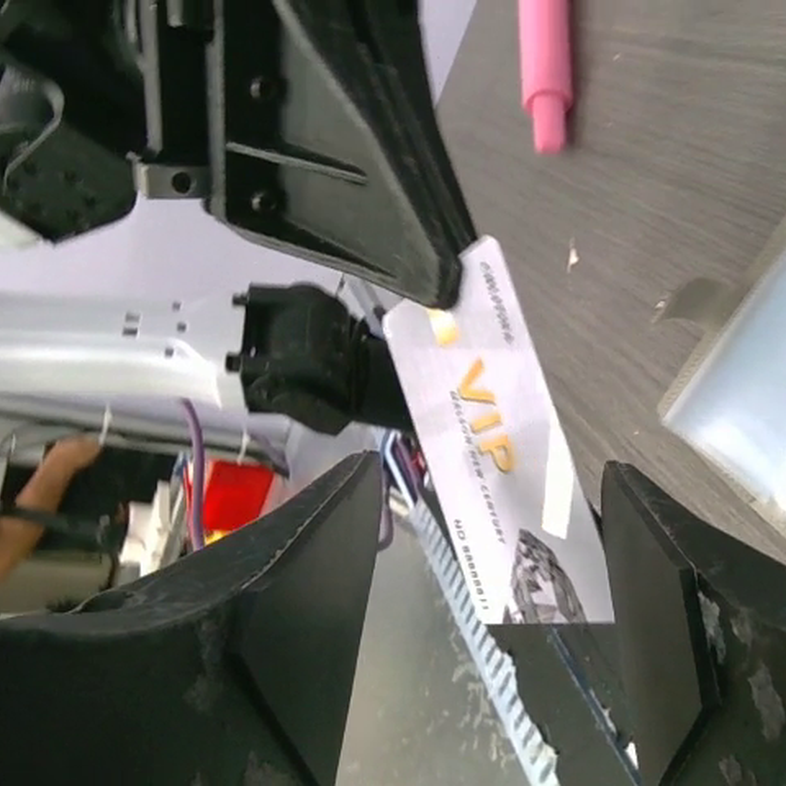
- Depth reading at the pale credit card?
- 16.4cm
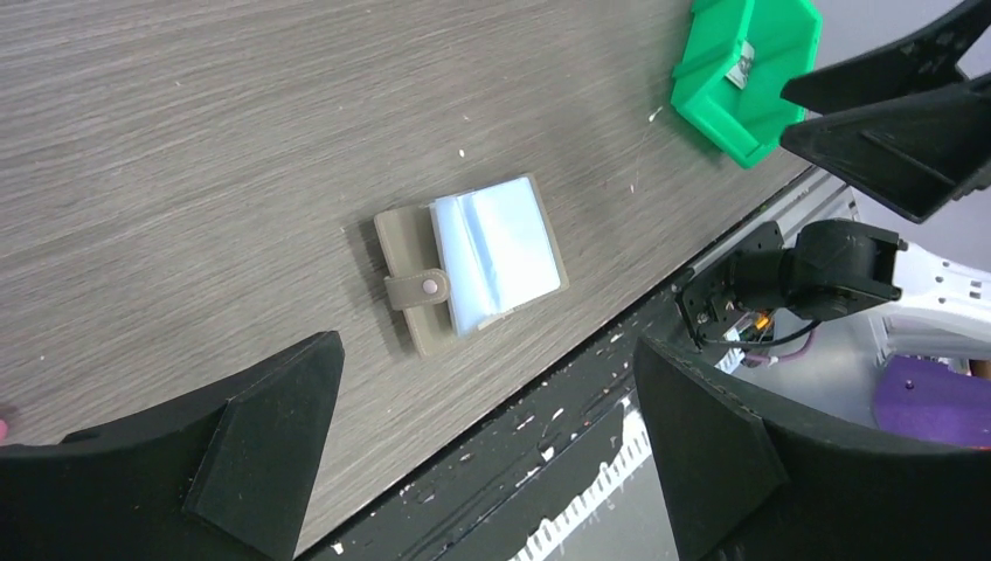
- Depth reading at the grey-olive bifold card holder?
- 37.9cm
